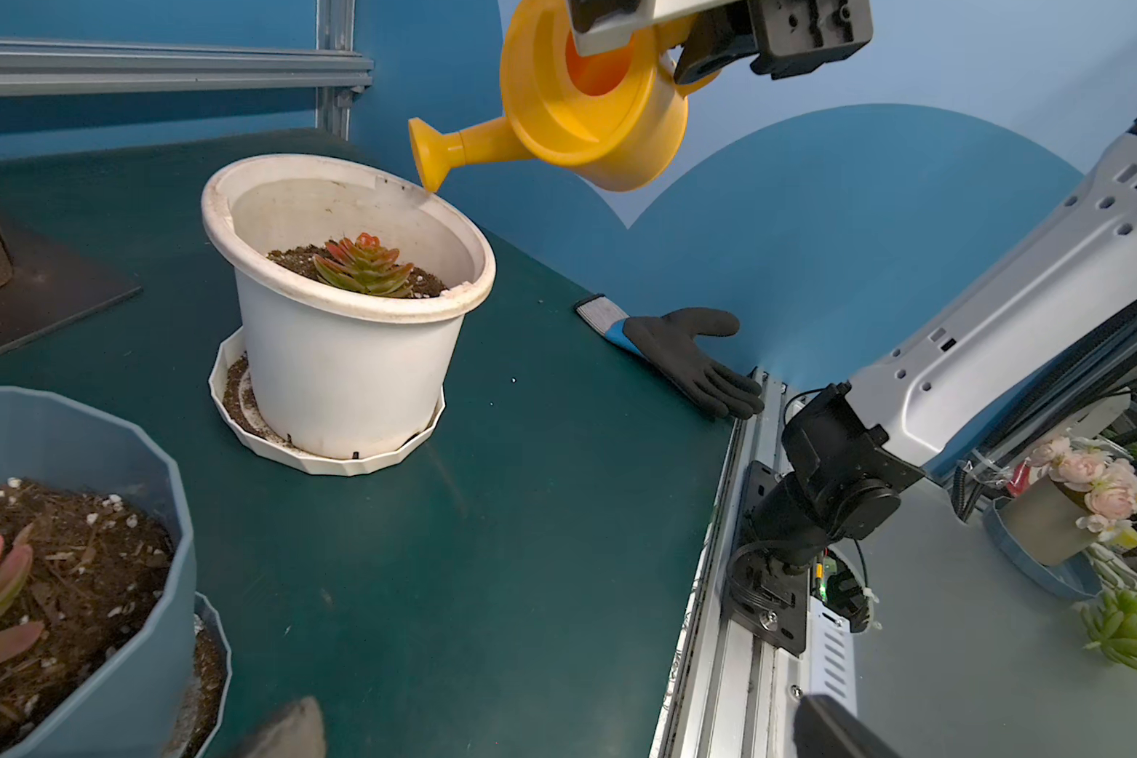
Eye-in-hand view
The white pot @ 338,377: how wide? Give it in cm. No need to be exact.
Around 16 cm.

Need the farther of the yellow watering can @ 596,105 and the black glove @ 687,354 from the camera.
The black glove.

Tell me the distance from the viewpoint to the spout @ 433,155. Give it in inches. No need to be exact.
Around 13 in.

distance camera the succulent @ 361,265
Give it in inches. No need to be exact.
Around 12 in.

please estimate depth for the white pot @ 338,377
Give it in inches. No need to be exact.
Around 11 in.

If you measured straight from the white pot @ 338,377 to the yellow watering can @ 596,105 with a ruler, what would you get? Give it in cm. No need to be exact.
Around 21 cm.

